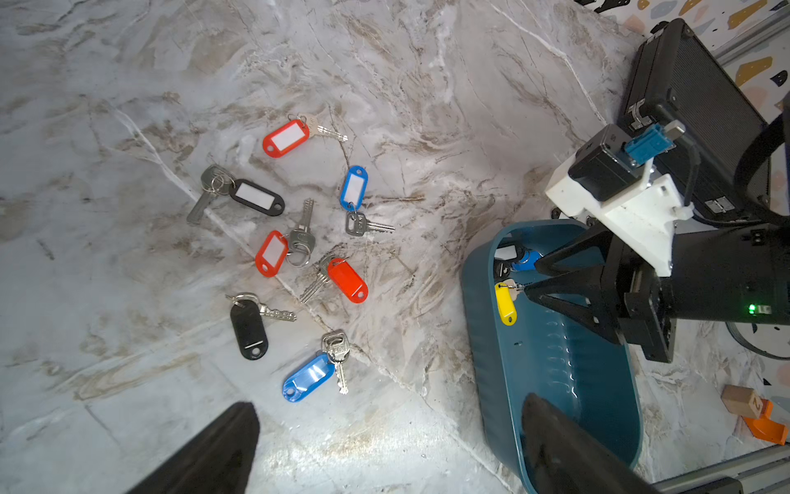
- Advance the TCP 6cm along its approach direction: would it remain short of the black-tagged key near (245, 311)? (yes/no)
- Yes
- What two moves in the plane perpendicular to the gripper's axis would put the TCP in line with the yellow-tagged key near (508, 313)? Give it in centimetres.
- Right: 13.8cm, down: 11.3cm
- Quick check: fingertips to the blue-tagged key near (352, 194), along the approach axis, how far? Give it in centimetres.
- 21.8cm
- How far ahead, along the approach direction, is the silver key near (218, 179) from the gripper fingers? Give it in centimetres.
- 18.8cm
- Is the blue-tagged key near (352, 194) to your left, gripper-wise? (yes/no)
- Yes
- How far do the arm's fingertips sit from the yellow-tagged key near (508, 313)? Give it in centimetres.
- 26.7cm
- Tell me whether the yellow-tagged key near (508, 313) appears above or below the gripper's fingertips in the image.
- Above
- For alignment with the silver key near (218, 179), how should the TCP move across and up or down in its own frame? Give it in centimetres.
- Left: 15.4cm, up: 3.4cm
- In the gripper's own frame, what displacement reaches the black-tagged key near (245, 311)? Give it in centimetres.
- Left: 12.4cm, down: 5.8cm, forward: 12.9cm
